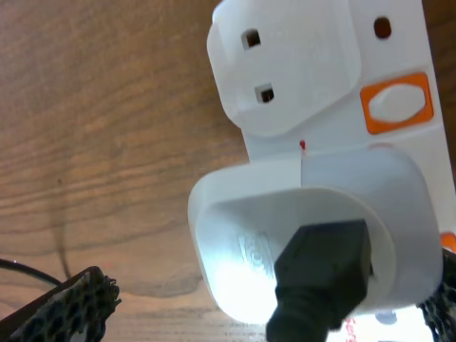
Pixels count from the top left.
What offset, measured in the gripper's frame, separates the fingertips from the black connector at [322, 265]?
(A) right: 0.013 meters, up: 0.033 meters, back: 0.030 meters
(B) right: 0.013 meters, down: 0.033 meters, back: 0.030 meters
A
